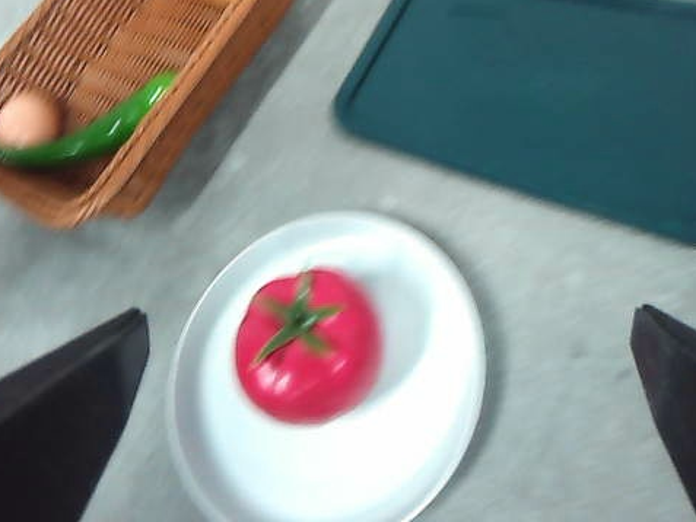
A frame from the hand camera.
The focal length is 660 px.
(1) After a horizontal mirror of the image, is the green pepper at [104, 136] found to the right or left of the tomato at [308, 340]?
[1] left
[2] right
Solution: 2
(2) The tomato at [308, 340] is bigger than the brown wicker basket at [117, 22] in real life: true or false?
[1] true
[2] false
Solution: 2
(3) True or false: the tomato at [308, 340] is not larger than the brown wicker basket at [117, 22] in real life?
[1] true
[2] false
Solution: 1
(4) Reading the image from its left edge, does the green pepper at [104, 136] come later than the tomato at [308, 340]?
[1] yes
[2] no
Solution: 2
(5) With depth measured from the camera, does `depth(the green pepper at [104, 136]) > depth(the tomato at [308, 340])` hold?
[1] no
[2] yes
Solution: 2
